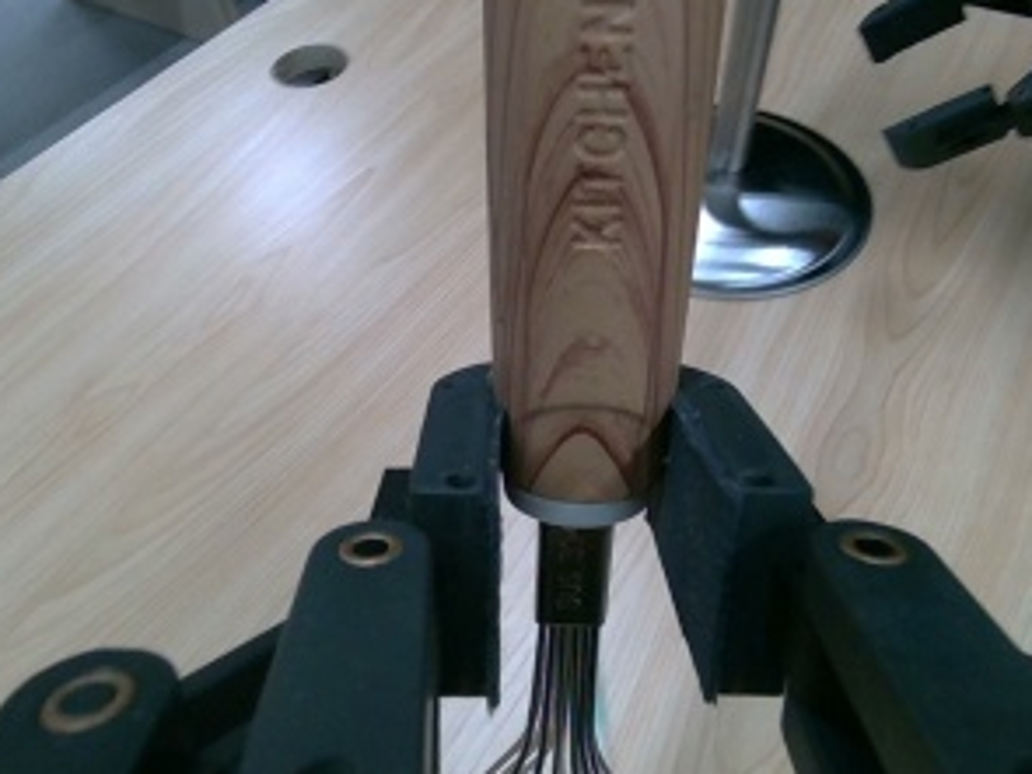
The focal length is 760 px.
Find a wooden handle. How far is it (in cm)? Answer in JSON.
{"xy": [599, 29], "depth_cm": 7.4}
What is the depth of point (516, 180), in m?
0.082
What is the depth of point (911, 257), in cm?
35.3
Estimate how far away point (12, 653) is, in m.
0.267
